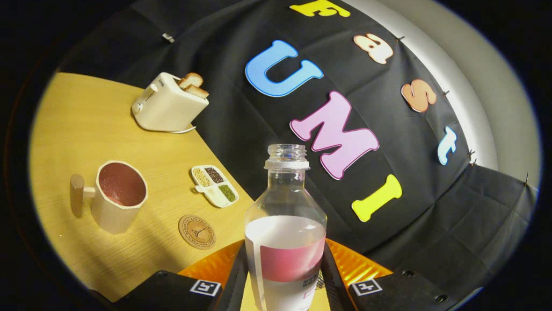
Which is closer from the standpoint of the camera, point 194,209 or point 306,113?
point 194,209

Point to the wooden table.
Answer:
(85, 118)

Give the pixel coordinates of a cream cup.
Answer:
[114,196]

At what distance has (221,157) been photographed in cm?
79.7

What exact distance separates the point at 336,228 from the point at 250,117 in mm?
737

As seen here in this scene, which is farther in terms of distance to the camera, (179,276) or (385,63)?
(385,63)

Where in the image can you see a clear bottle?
(285, 232)

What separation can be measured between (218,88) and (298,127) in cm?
45.6

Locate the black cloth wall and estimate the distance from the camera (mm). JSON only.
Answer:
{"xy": [396, 225], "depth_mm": 733}

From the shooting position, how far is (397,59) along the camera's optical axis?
69.1cm

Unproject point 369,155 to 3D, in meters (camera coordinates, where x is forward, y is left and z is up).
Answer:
(0.737, -0.430, 0.008)

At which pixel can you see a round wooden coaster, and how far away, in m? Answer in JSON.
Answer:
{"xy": [197, 232], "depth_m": 0.301}

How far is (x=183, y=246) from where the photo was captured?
249 mm

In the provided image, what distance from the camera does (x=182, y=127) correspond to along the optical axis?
0.558m

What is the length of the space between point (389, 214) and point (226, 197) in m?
0.809

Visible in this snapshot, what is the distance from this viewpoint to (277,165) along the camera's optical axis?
114mm

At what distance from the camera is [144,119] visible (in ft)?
1.243

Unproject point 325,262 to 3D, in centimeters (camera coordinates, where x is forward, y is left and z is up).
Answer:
(10.1, -3.4, -8.8)

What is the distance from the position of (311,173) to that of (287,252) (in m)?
0.689

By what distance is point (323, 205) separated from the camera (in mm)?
766

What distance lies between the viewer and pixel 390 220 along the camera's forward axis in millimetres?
737

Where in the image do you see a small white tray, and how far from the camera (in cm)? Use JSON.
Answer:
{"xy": [215, 185], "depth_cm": 47.8}

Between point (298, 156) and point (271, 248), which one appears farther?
point (298, 156)
